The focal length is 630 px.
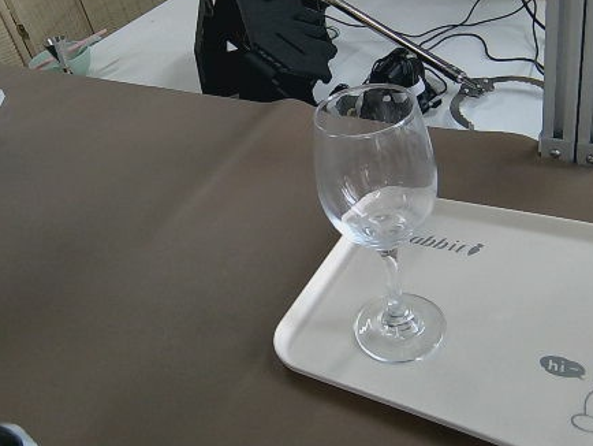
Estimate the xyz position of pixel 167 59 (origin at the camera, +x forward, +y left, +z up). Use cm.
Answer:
(131.6, 27.3, 34.6)

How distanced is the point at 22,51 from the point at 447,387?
5.583 ft

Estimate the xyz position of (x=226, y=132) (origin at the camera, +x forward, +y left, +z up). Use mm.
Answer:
(804, 90, 117)

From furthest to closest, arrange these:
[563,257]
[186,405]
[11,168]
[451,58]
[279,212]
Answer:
1. [451,58]
2. [11,168]
3. [279,212]
4. [563,257]
5. [186,405]

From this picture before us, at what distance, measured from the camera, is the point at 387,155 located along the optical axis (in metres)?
0.37

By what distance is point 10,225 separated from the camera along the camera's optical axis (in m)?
0.74

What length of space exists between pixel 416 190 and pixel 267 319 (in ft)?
0.67

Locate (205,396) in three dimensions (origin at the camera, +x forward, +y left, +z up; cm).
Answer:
(48.8, 7.0, -13.3)

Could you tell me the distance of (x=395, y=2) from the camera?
1302 millimetres

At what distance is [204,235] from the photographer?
643 mm

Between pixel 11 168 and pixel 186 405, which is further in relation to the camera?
pixel 11 168

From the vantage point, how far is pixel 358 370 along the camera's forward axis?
477mm

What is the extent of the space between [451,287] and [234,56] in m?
0.56

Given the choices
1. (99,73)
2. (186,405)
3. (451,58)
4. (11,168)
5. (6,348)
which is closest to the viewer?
(186,405)

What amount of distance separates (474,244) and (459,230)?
0.02m

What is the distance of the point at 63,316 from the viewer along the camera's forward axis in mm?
591

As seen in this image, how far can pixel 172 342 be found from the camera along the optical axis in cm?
53.8

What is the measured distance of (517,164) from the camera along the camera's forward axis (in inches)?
24.63

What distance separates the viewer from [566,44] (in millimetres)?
549

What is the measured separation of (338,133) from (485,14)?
898mm

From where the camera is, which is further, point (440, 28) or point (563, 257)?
point (440, 28)

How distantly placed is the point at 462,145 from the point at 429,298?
220mm

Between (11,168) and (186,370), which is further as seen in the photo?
(11,168)
